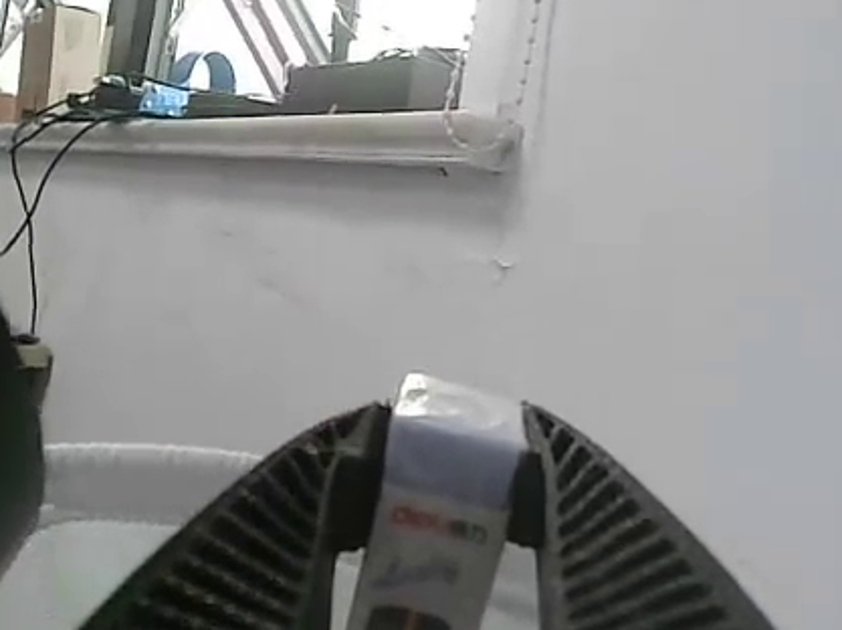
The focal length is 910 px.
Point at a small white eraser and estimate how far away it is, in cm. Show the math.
Pixel: (433, 570)
Edges: (366, 549), (495, 577)
Apparent size = √((495 - 366)² + (577 - 549)²) = 132 px
Real size ≈ 1.7 cm
Depth = focal length · real size / apparent size = 910 · 1.7 / 132 = 11.7 cm
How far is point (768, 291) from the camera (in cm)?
40.9
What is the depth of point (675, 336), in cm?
44.2
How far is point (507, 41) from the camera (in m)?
0.550
